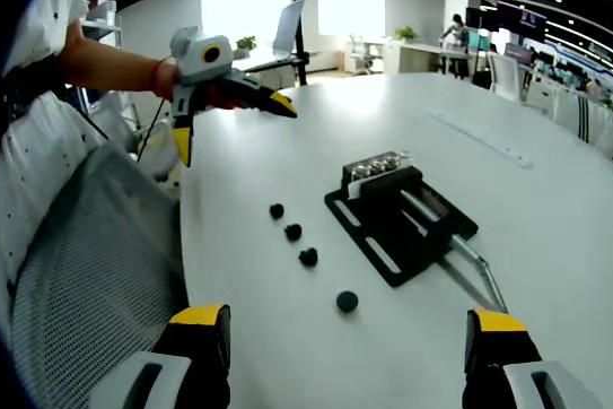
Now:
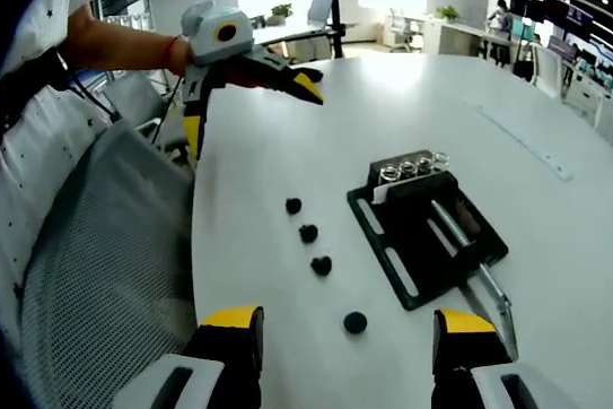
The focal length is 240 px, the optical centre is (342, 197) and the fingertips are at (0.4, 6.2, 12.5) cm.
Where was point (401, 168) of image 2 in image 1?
[370, 167]
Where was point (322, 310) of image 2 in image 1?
[313, 295]
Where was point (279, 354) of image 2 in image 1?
[273, 339]
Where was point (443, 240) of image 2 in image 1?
[415, 223]
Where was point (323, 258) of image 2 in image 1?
[309, 249]
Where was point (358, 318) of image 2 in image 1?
[350, 296]
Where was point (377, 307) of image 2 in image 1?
[364, 287]
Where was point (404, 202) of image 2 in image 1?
[376, 197]
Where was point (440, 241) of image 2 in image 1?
[413, 224]
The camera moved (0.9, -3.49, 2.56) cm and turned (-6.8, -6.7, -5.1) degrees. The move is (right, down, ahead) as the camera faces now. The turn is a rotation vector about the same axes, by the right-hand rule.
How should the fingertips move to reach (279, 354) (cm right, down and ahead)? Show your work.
Match in image 1: (273, 339)
Lens distortion: too large to triangulate
Estimated depth ≈ 16.4 cm
Right of the camera ≈ -5.3 cm
Down from the camera ≈ 13.0 cm
Offset = (right, down, depth) − fingertips = (-5.3, 13.0, 16.4) − (0.4, 6.2, 12.5) = (-5.7, 6.8, 3.9) cm
Between the fingers? no
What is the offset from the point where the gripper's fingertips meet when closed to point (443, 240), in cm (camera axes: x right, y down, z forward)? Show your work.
Match in image 1: (415, 223)
Lens distortion: small
Corrected for the turn = (415, 223) rotated by (6.8, 6.7, 5.1) degrees = (445, 203)
Shift in y = 203 − 240 = -37 px
Pixels from centre = 203 − 197 = 6 px
Depth = (focal length × move down − pixels from centre × move ahead) ÷ shift = (240 × (-3.49) − 6 × 2.56) ÷ (-37) = (-837.6 − 15.36) ÷ (-37) = -852.96 ÷ (-37) = 23.1 cm
Right of the camera ≈ 10.4 cm
Down from the camera ≈ 4.4 cm
Offset = (right, down, depth) − fingertips = (10.4, 4.4, 23.1) − (0.4, 6.2, 12.5) = (10.0, -1.8, 10.6) cm
Between the fingers? no
